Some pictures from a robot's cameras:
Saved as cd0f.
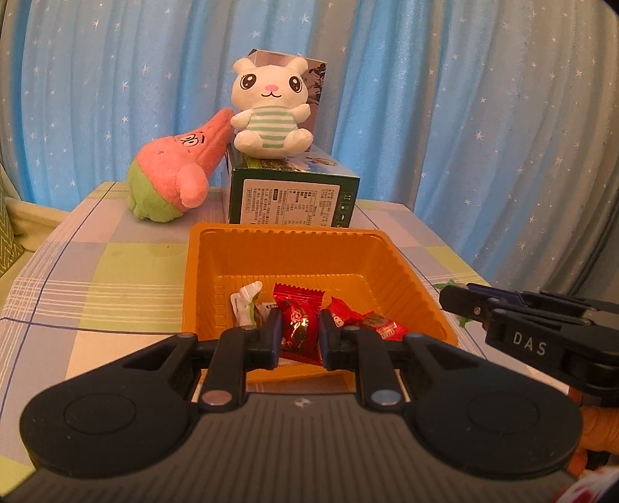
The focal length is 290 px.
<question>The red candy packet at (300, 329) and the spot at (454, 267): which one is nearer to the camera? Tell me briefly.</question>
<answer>Should be the red candy packet at (300, 329).</answer>
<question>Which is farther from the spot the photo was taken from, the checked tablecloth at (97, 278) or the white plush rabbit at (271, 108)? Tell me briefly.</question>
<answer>The white plush rabbit sits farther back.</answer>
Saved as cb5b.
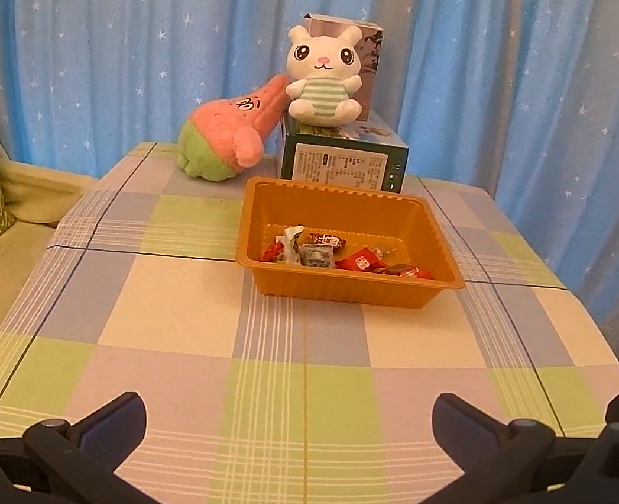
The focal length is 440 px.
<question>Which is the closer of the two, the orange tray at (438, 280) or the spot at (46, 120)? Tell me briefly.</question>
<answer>The orange tray at (438, 280), by the look of it.</answer>
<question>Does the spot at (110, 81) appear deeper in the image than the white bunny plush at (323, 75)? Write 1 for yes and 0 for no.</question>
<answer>1</answer>
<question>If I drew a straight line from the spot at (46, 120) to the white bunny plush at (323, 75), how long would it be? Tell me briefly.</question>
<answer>It comes to 103.4 centimeters.</answer>
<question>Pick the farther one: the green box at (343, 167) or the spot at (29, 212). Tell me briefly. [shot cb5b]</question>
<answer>The spot at (29, 212) is the farther one.</answer>
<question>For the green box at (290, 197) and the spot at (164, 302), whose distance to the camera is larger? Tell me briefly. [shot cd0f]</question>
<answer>The green box at (290, 197) is the more distant one.</answer>
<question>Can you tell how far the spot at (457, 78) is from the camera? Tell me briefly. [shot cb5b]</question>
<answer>Roughly 96.3 centimeters.</answer>
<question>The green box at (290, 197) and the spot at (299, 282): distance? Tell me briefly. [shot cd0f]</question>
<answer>approx 13.2 centimeters</answer>
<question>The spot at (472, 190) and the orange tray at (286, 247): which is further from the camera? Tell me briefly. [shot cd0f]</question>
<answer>The spot at (472, 190), I'd say.</answer>
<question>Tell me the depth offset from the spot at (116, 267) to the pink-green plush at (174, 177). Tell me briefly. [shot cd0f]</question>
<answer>About 7.6 centimeters further away.</answer>
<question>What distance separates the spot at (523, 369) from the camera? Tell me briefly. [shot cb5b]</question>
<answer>About 48.9 centimeters.</answer>
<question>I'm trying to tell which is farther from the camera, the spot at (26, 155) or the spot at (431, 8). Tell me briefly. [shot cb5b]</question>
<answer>The spot at (26, 155) lies farther out.</answer>
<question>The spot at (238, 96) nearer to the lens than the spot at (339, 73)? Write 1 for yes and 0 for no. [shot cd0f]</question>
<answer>1</answer>
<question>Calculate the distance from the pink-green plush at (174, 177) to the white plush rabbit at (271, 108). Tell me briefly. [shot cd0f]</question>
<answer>roughly 18.7 centimeters</answer>
